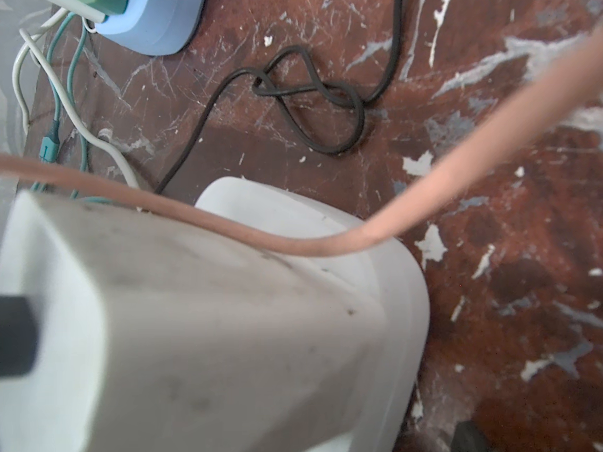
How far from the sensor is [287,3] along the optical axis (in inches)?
6.73

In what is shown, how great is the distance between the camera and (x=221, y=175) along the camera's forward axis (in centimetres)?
19.3

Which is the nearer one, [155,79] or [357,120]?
[357,120]

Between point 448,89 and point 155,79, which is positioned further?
point 155,79

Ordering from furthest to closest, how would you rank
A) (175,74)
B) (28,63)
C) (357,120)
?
1. (28,63)
2. (175,74)
3. (357,120)

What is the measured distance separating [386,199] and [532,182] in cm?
4.6

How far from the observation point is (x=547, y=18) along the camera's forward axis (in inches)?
3.45

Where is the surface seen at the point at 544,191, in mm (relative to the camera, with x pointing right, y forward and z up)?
(63, 83, 8)

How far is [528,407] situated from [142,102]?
284 mm

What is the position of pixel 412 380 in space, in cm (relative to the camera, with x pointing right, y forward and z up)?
(3.2, 9.7, -4.2)

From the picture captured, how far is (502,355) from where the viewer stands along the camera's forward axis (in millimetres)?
86

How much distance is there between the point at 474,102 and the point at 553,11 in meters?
0.028

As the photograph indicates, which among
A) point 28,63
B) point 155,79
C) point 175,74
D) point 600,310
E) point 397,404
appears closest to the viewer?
point 600,310

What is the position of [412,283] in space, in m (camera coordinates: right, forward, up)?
(0.032, 0.098, -0.015)

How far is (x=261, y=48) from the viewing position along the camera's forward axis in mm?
181

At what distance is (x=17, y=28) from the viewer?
0.576 metres

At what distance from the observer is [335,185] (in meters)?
0.136

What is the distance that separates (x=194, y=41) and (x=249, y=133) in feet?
0.294

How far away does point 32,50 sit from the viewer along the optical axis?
41.6 cm

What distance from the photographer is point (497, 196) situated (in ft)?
0.300

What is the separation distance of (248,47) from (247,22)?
13mm

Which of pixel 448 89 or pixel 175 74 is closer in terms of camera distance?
pixel 448 89

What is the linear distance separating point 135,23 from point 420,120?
18.2 cm
